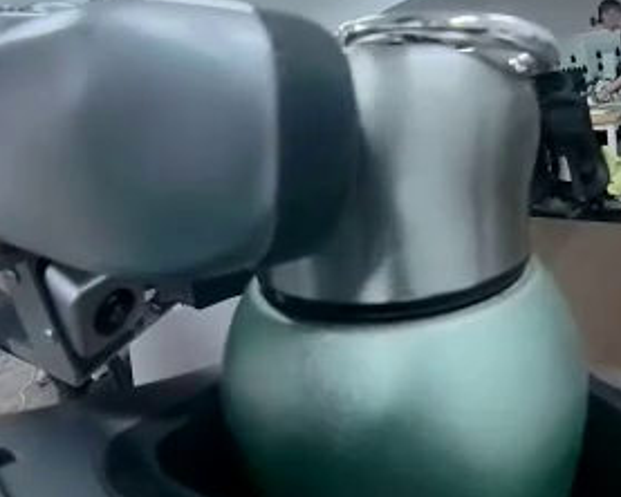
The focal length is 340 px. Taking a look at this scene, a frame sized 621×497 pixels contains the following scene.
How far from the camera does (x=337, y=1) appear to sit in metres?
3.66

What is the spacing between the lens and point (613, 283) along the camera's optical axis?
37.6 centimetres

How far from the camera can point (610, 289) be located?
36.7 centimetres

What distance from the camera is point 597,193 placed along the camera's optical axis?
1473 millimetres

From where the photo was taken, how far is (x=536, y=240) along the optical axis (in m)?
0.58

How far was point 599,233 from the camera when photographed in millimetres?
500

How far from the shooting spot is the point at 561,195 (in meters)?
1.76

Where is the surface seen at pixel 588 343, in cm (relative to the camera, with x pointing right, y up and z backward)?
(32.2, -12.8, -31.4)

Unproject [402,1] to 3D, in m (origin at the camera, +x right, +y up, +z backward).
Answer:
(0.829, 2.606, -2.920)

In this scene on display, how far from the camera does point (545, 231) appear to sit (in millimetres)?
604

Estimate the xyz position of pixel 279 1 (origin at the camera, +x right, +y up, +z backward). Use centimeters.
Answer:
(-68.0, 369.9, -449.9)

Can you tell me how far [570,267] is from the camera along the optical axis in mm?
459
